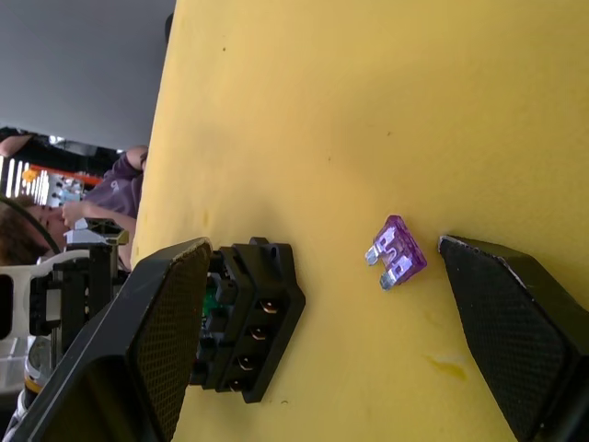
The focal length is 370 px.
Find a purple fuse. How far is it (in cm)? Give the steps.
Location: (398, 252)
Edges: (379, 231), (408, 279)
Apparent size = √((408 − 379)² + (279 − 231)²) = 56 px
True size ≈ 1.7 cm
Distance from the camera = focal length × true size ÷ apparent size = 370 × 1.7 ÷ 56 = 11.2 cm
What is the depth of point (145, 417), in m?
0.063
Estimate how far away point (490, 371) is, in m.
0.078
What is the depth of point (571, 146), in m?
0.079
